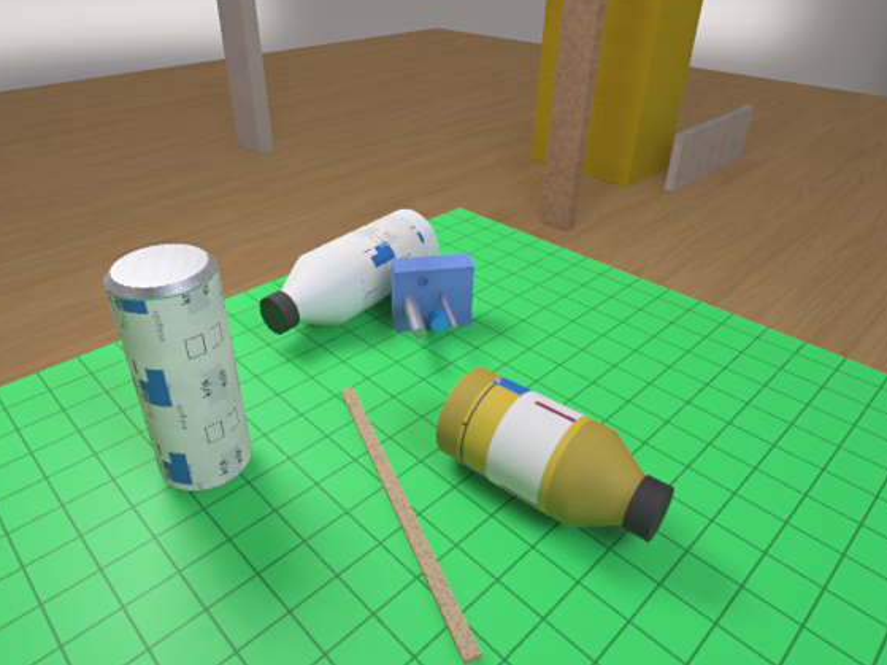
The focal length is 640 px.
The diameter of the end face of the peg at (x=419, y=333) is 0.010 m.
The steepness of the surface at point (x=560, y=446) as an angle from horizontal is 30°.
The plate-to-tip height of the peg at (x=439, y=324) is 0.012 m.
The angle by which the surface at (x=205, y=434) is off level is 90°.
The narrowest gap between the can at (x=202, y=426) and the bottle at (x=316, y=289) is 0.085 m.
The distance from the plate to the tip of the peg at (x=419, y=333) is 0.046 m.
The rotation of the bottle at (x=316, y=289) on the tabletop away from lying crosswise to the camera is 53°.
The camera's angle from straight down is 56°.
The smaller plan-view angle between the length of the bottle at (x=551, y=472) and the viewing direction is 53°.
